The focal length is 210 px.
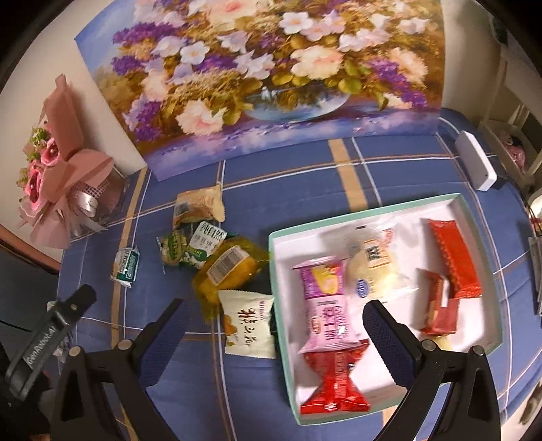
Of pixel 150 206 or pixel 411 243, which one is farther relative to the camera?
pixel 150 206

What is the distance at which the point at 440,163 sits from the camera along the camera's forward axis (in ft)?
0.864

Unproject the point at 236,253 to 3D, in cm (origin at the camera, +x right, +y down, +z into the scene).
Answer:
(-4.3, 1.7, 23.5)

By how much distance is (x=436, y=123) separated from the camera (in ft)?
0.866

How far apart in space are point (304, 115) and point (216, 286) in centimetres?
28.4

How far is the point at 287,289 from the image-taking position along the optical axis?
0.245 meters

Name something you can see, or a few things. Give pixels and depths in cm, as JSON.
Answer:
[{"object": "red packet", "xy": [335, 383], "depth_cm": 14.9}, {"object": "pink packet", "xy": [327, 302], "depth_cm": 19.4}, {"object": "red bar", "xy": [452, 254], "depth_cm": 18.7}, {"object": "pale bun", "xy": [373, 271], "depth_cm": 18.4}, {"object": "flower painting", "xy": [271, 68], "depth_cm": 22.4}, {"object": "mint-rimmed white box", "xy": [369, 211], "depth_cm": 23.3}]

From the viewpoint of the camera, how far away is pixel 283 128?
311 millimetres

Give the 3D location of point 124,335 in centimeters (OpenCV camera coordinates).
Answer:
(-26.5, 17.1, 26.6)

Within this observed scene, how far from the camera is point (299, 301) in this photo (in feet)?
0.773

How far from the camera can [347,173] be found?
0.962 feet

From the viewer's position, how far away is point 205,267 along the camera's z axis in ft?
0.787

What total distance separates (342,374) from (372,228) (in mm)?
163

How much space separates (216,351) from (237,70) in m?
0.388

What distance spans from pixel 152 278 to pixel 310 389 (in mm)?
285

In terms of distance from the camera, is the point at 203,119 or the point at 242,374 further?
the point at 203,119

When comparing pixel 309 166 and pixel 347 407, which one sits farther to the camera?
pixel 309 166

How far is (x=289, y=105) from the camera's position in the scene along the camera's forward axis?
277mm
